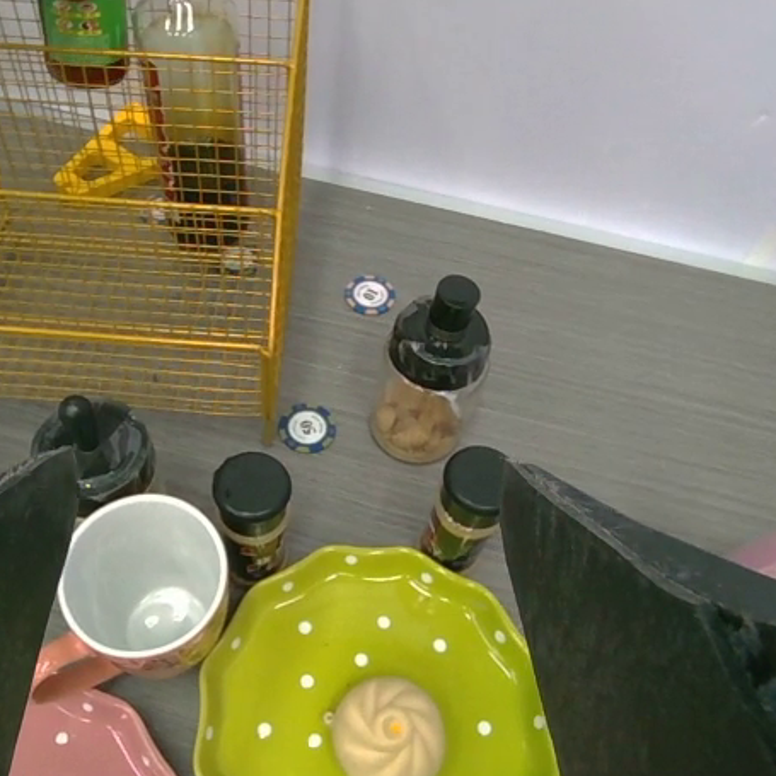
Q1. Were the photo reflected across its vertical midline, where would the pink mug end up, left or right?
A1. right

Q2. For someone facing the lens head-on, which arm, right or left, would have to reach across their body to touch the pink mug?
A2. left

